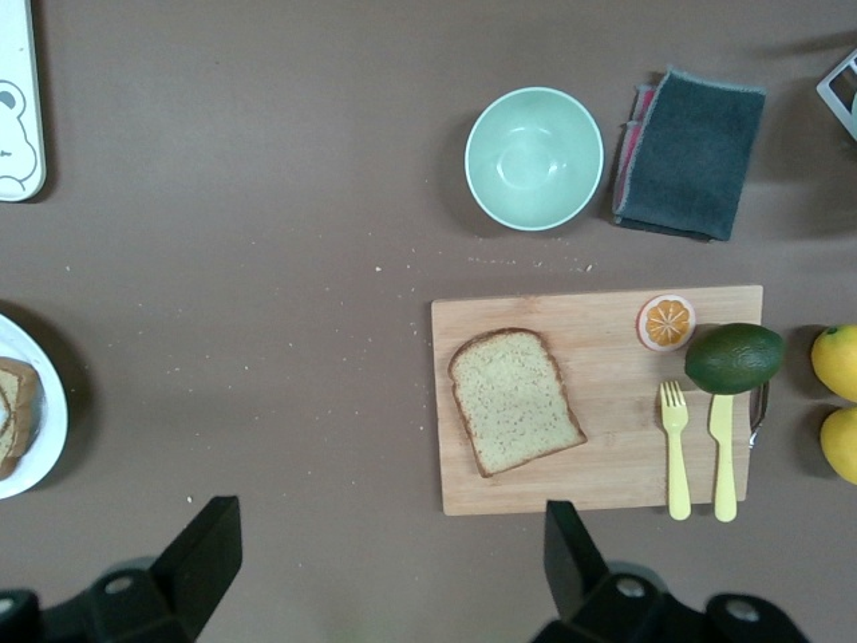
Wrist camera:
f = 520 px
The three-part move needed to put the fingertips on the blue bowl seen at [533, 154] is 11.0 cm to the right, 18.0 cm up and 34.4 cm forward.
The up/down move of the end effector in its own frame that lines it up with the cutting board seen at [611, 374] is 3.4 cm down.
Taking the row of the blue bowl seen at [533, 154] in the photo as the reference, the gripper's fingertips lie below it.
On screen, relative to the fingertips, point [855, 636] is lower.
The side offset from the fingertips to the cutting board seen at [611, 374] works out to 19.7 cm to the right.
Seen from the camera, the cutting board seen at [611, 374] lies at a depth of 52.8 cm.
